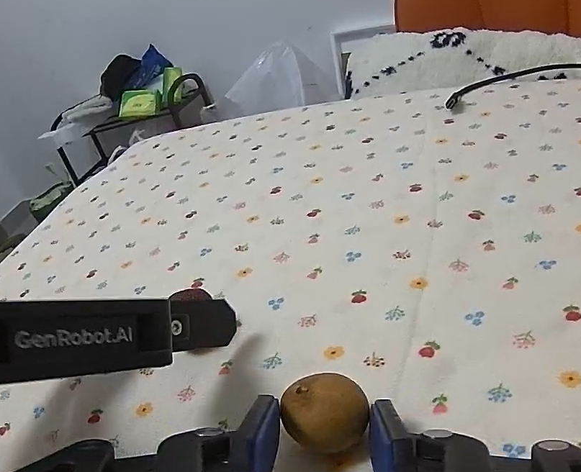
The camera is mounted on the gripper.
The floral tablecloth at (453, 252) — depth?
23.3 centimeters
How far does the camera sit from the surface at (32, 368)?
12.0 centimeters
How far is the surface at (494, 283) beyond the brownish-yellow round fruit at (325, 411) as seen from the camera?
6.9 centimeters
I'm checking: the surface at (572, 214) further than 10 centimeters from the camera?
yes
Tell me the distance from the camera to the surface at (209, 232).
31.6 centimeters
